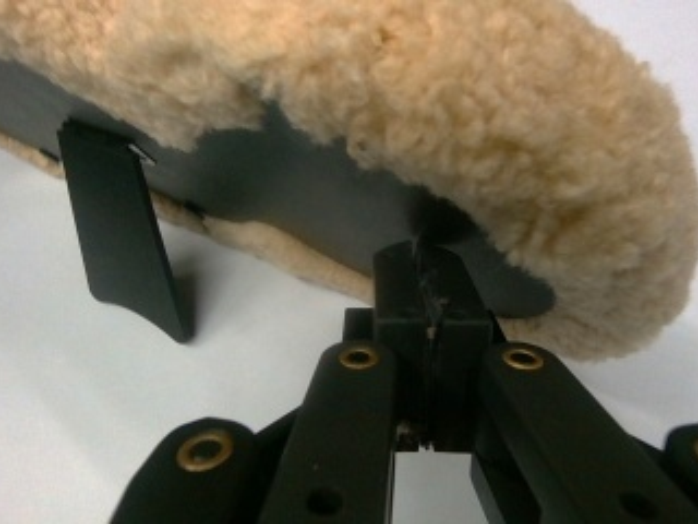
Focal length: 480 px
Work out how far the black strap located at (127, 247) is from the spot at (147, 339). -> That's roughly 3.6 cm.
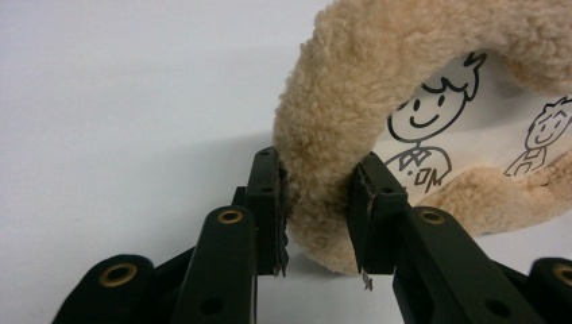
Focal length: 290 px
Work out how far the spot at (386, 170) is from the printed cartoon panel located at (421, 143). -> That's roughly 4.8 cm.
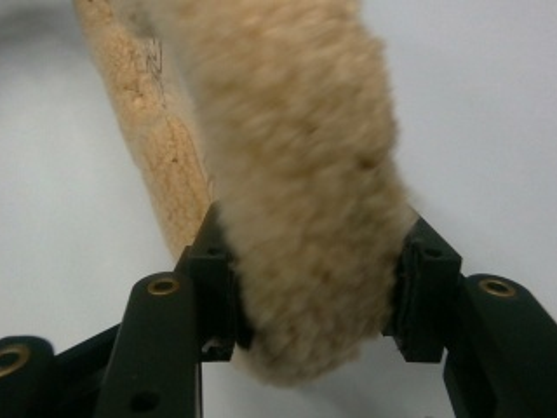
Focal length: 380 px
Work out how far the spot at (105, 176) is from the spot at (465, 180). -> That's roughly 18.3 cm.
